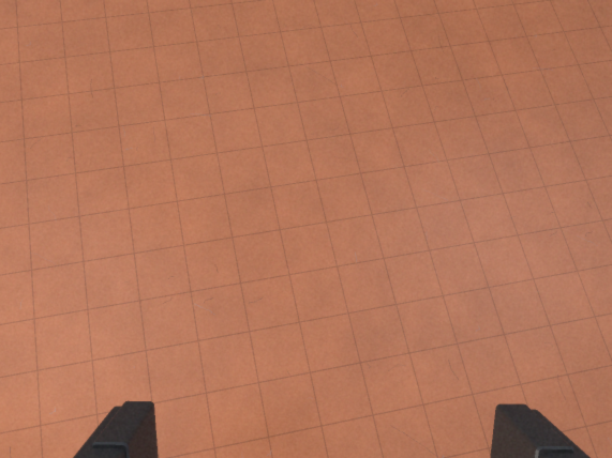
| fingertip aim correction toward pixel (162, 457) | left 10.6 cm and down 12.9 cm |
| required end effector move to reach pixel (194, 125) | left 10.0 cm, up 12.8 cm and forward 32.3 cm |
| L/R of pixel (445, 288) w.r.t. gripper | right |
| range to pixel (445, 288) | 39.4 cm |
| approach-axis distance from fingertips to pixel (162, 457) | 18.4 cm |
